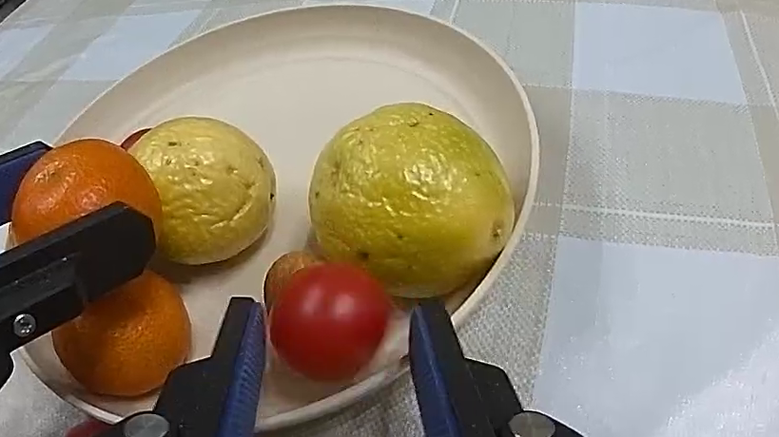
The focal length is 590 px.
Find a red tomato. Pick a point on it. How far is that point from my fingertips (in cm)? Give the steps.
Where the fingertips would meet: pixel (340, 337), depth ~ 12.9 cm
Red tomato: pixel (332, 310), depth ~ 13.6 cm
Ahead = object depth - fingertip depth = 13.6 - 12.9 = 0.7 cm
Right of the fingertips ~ -0.2 cm
Down from the fingertips ~ -0.5 cm
Total distance = sqrt(ahead**2 + right**2 + down**2) = sqrt(0.7**2 + (-0.2)**2 + (-0.5)**2) = 0.9 cm
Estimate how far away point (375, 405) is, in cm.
15.8
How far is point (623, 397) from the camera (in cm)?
14.0
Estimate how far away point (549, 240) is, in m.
0.184
